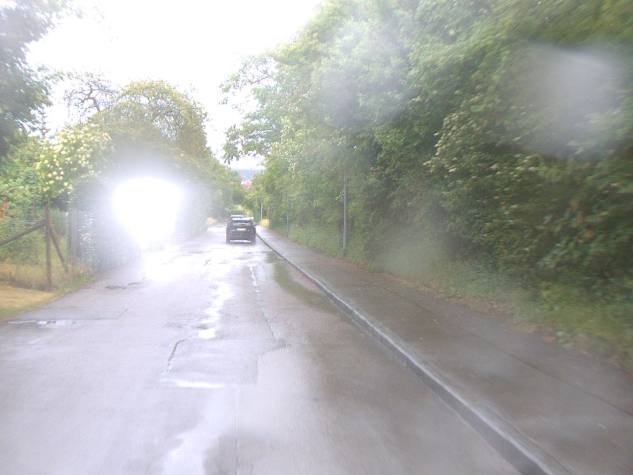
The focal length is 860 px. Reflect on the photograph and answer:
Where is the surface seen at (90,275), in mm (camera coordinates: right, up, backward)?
(-5003, -801, -18651)

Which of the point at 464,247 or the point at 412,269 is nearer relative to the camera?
the point at 464,247

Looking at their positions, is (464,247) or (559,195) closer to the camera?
(559,195)

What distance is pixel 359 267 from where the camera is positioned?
881 inches

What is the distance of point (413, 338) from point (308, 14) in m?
11.6

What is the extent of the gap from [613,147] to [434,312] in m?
4.05

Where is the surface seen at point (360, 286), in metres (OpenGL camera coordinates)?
(0.82, -0.88, -16.36)

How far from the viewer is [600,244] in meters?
8.76

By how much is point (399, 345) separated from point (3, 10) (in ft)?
20.9

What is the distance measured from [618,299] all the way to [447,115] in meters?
5.00

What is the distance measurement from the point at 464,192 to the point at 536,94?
2.78 m

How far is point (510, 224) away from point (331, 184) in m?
17.8

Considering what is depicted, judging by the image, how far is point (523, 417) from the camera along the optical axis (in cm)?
603

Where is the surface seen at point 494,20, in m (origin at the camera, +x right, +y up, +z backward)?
(2.14, 2.49, -10.48)

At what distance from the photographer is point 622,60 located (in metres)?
7.53

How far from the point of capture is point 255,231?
1952 inches

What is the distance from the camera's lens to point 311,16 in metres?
21.1

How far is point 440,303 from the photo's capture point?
13.2 m

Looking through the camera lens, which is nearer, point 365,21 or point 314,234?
point 365,21

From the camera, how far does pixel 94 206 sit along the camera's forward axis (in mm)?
20272

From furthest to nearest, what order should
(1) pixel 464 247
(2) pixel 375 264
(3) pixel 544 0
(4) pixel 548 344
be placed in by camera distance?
(2) pixel 375 264 > (1) pixel 464 247 > (4) pixel 548 344 > (3) pixel 544 0

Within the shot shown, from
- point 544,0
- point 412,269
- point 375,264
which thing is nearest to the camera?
point 544,0

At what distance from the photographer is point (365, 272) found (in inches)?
797
